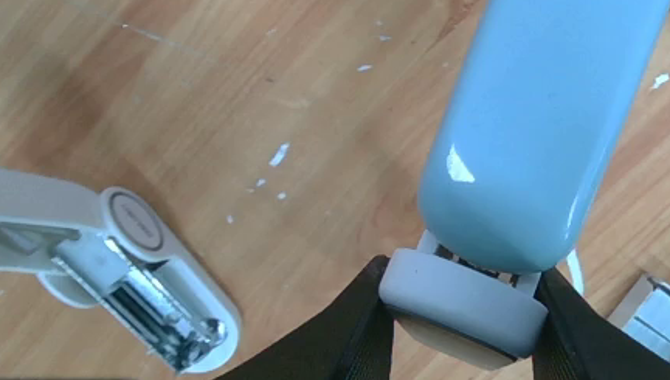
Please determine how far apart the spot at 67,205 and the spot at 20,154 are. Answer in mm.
42mm

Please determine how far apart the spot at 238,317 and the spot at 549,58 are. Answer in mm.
159mm

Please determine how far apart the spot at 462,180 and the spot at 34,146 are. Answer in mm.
161mm

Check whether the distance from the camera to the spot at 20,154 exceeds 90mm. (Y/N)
Y

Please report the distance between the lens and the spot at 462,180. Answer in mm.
103mm

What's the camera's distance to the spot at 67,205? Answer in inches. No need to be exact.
8in

